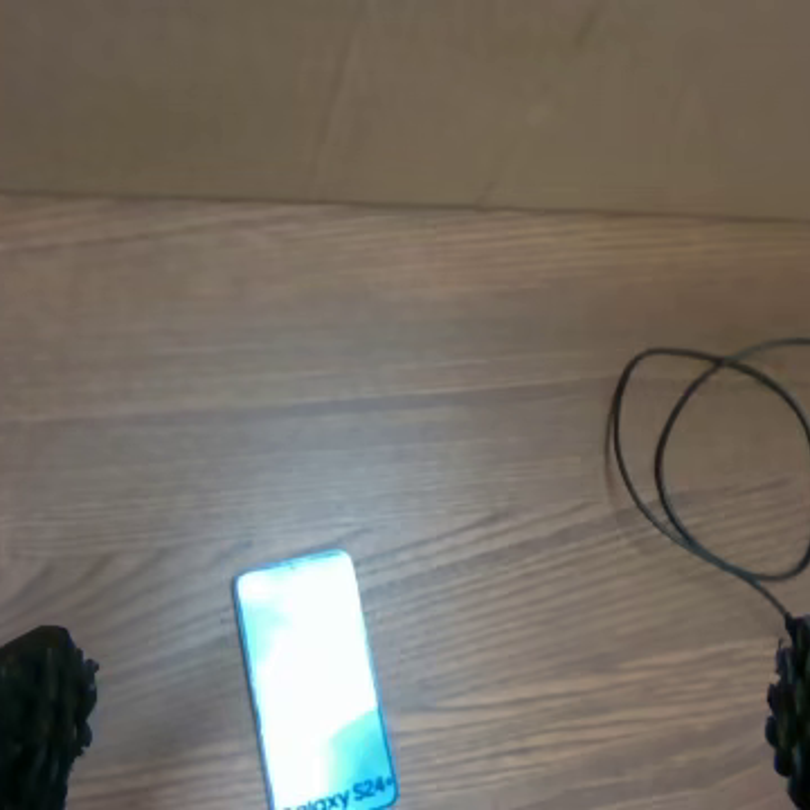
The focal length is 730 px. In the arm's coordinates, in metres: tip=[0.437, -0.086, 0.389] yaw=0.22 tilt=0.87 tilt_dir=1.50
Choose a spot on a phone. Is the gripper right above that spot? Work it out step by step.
Phone: pixel (329, 763)
Where the gripper would land: (222, 675)
Error right in the picture ≈ 0.067 m
Error up in the picture ≈ -0.050 m
Picture right, in the arm's axes = (cos(yaw), sin(yaw)) = (cos(0.22), sin(0.22)) = (0.976, 0.218)
Picture up, in the arm's axes = (-sin(yaw), cos(yaw)) = (-0.218, 0.976)
Move = error right × picture right + error up × picture up = 0.067 × (0.976, 0.218) + (-0.050) × (-0.218, 0.976) = (0.076, -0.034) m
Goal = tip + move = (0.437, -0.086) + (0.076, -0.034) = (0.513, -0.120) m
Distance to move = √(0.076² + (-0.034)²) = 0.083 m
Lined up (within 0.02 m)? 0.083 ≥ 0.02, so no
